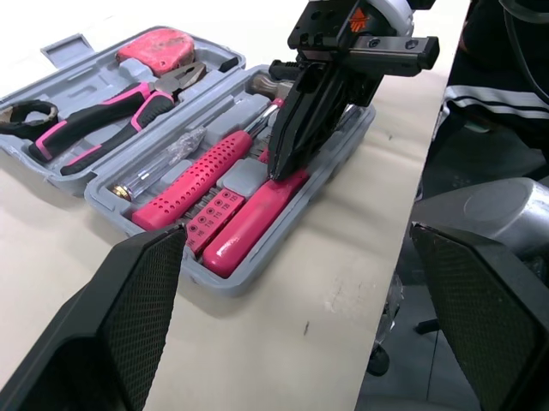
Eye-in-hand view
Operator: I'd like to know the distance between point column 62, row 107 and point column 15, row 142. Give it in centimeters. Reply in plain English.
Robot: The vector from point column 62, row 107 to point column 15, row 142 has a length of 4.6 cm.
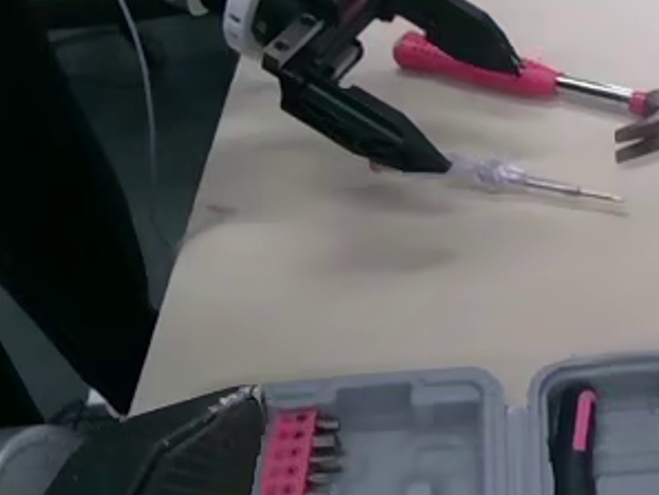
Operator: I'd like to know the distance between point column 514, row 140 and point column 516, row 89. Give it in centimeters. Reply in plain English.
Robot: The vector from point column 514, row 140 to point column 516, row 89 has a length of 3.7 cm.
